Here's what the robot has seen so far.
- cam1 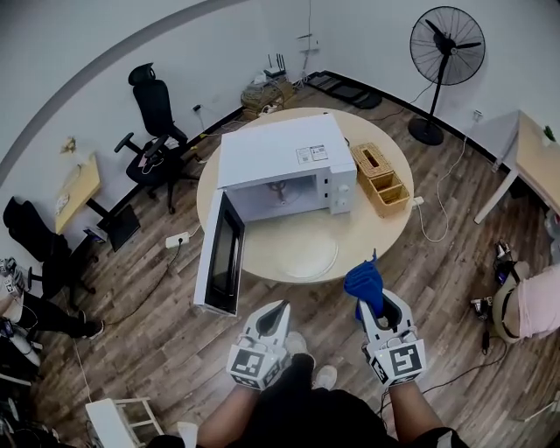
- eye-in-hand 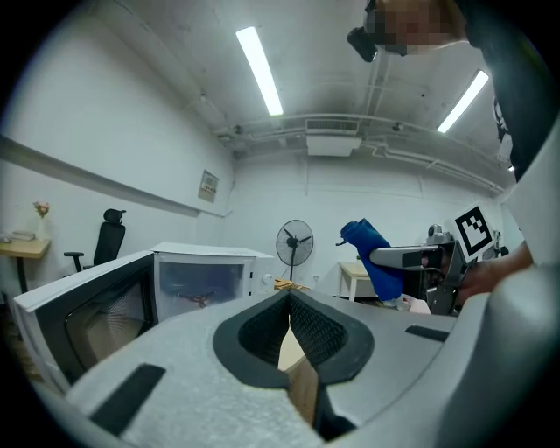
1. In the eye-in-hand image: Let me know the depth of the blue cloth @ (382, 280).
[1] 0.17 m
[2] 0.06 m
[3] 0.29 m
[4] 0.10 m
1
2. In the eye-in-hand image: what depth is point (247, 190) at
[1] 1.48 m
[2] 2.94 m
2
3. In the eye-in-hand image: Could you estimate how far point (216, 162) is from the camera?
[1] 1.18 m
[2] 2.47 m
2
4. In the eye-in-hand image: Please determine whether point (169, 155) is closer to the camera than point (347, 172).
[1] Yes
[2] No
1
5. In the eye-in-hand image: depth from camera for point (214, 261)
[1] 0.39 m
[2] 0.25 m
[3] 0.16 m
1
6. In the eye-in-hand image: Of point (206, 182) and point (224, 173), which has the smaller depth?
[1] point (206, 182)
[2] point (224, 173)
1
